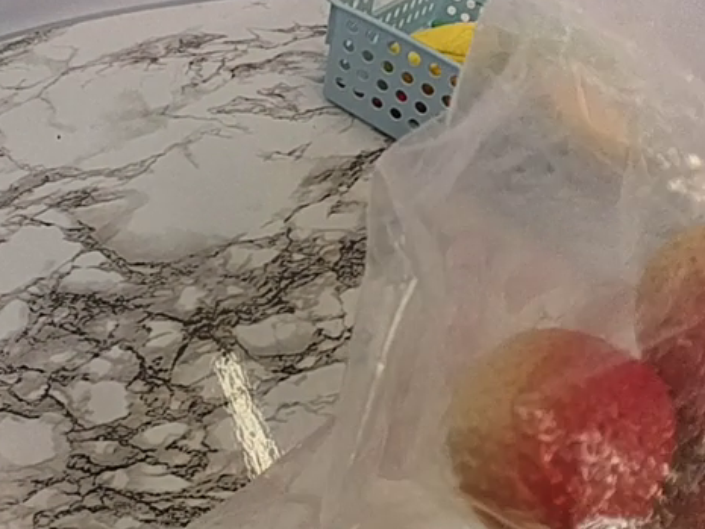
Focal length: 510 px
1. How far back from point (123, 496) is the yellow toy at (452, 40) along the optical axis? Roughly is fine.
17 cm
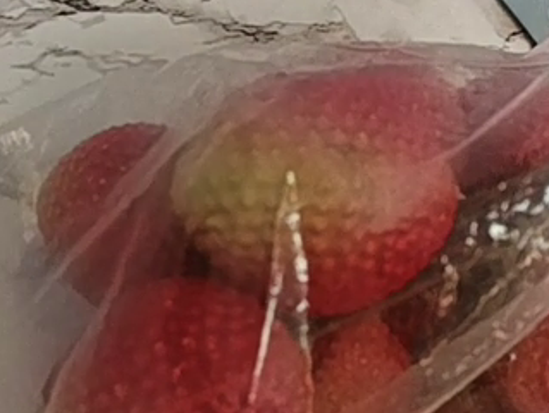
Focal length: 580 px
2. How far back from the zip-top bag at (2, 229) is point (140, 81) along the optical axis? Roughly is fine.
3 cm
